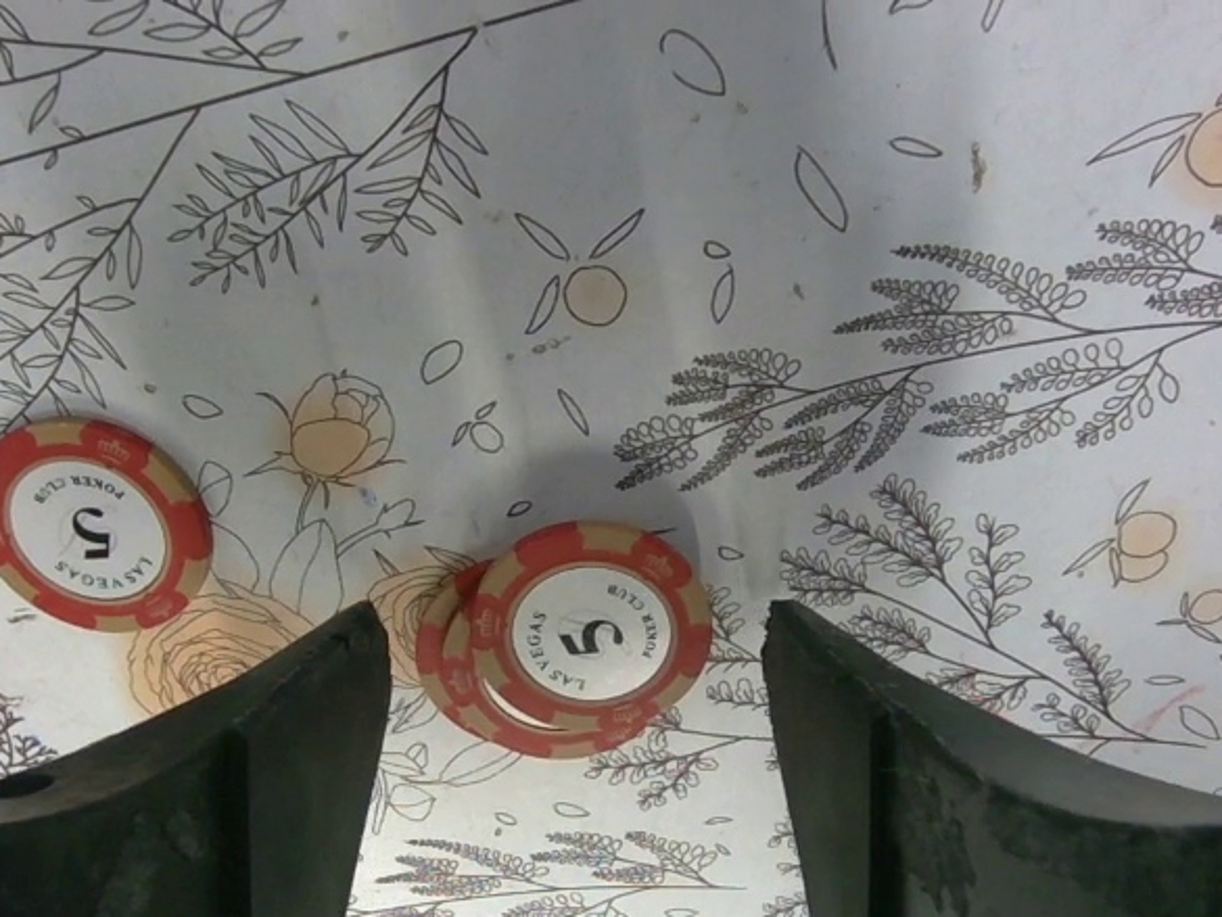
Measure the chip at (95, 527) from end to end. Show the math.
Physical span ≈ 3.9 cm
Edge pixels: (4, 436), (178, 611)
Apparent span = √((178 − 4)² + (611 − 436)²) = 247 px
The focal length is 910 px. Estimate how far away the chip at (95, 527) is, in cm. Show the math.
Depth = focal length × physical span ÷ apparent span = 910 × 3.9 ÷ 247 = 14.4 cm
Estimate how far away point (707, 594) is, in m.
0.153
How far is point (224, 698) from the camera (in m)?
0.101
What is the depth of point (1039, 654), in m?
0.159
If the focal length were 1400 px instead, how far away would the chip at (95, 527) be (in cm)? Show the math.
Depth = focal length × physical span ÷ apparent span = 1400 × 3.9 ÷ 247 = 22.1 cm
